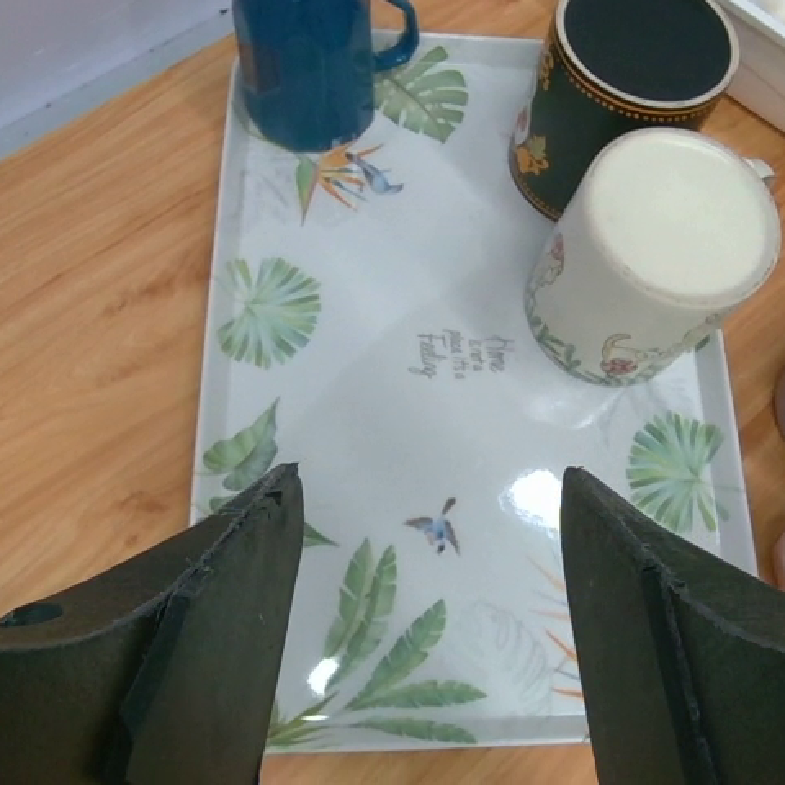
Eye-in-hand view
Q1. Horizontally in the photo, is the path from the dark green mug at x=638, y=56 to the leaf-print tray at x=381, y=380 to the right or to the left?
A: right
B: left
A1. B

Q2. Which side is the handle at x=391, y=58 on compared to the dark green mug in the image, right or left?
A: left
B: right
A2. A

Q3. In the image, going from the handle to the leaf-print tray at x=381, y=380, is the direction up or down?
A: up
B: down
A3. B

